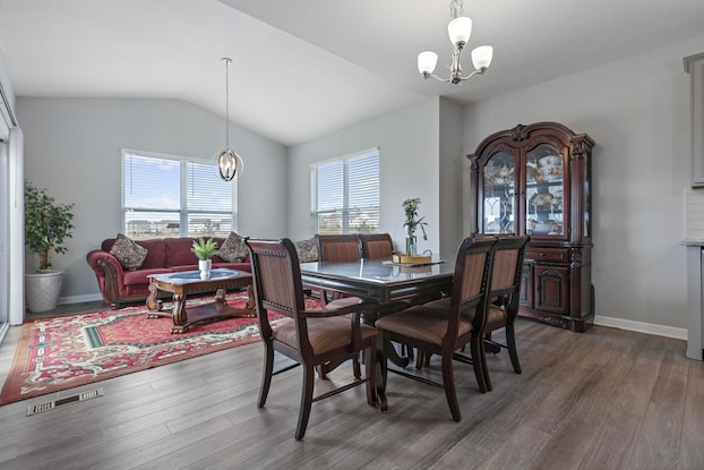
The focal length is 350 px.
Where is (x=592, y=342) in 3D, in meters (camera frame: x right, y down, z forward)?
(2.14, 0.96, 3.14)

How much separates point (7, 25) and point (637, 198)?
19.6 ft

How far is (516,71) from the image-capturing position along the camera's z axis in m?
3.82

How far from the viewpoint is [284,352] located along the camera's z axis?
1888mm

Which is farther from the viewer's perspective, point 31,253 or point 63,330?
point 31,253

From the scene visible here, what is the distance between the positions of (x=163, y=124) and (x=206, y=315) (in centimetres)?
365

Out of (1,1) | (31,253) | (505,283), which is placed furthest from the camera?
(31,253)

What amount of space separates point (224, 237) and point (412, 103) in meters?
3.93

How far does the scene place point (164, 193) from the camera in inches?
230

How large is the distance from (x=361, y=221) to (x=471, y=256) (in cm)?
395

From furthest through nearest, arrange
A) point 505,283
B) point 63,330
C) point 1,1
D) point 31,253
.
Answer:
point 31,253 > point 63,330 > point 1,1 > point 505,283

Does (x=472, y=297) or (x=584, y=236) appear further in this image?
(x=584, y=236)

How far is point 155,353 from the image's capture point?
284cm

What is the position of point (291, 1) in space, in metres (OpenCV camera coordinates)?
(-0.46, -1.77, 2.68)

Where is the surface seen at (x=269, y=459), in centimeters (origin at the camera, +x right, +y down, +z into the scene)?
(-36, 99, 155)

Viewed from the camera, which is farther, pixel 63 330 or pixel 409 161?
pixel 409 161

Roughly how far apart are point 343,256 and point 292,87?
3.03m

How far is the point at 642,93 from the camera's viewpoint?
3446 millimetres

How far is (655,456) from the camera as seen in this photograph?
1564 millimetres

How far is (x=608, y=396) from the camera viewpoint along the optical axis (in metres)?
2.11

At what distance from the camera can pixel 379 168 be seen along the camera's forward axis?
537 cm

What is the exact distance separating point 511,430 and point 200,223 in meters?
5.77

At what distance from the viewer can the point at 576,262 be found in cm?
347
